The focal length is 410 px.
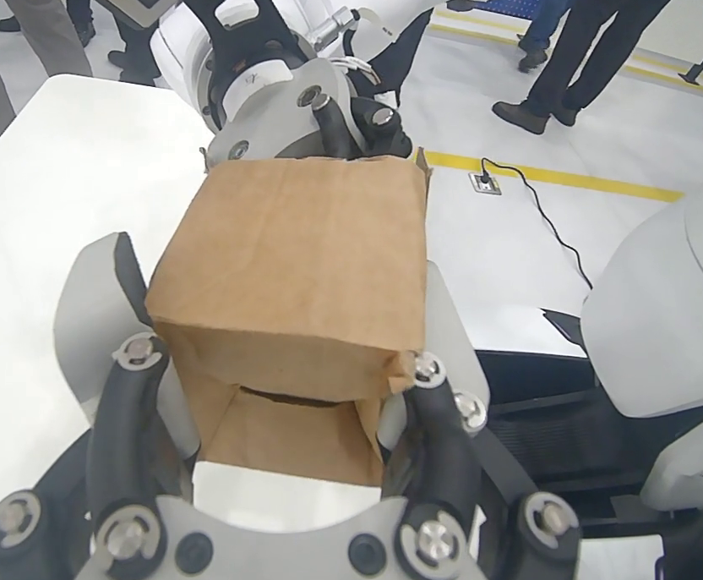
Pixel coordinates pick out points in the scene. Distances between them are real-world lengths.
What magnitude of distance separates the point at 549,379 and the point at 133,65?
6.212 ft

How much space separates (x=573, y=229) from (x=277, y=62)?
184.8 centimetres

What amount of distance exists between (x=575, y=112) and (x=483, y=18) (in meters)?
1.372

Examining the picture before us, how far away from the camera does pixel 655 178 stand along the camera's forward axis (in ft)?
7.254

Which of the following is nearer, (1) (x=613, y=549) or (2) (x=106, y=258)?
(2) (x=106, y=258)

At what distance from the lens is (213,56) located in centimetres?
18.7

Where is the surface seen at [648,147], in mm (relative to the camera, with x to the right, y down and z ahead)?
(1663, -799, 2415)

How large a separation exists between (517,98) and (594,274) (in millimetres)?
1320

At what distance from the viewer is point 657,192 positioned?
6.994ft

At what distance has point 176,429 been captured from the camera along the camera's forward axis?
86mm

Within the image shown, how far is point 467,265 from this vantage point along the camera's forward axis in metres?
1.481

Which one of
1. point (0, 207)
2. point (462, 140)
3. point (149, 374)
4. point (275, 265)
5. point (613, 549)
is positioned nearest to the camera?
point (149, 374)

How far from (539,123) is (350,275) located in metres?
2.452

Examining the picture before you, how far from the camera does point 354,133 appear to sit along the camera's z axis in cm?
15.4

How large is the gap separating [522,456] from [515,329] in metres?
0.242

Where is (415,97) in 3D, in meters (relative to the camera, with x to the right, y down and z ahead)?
(0.342, -1.023, 2.165)

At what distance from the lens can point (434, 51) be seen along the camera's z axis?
261.0 centimetres

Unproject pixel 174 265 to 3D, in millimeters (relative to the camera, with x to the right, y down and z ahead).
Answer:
(-47, -6, 102)

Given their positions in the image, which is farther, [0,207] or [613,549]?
[613,549]

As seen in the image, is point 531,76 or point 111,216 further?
point 531,76

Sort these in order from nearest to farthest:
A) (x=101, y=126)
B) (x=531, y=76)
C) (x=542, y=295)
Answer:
1. (x=101, y=126)
2. (x=542, y=295)
3. (x=531, y=76)

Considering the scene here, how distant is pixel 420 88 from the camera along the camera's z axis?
7.336ft

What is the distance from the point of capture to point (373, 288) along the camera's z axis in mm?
102
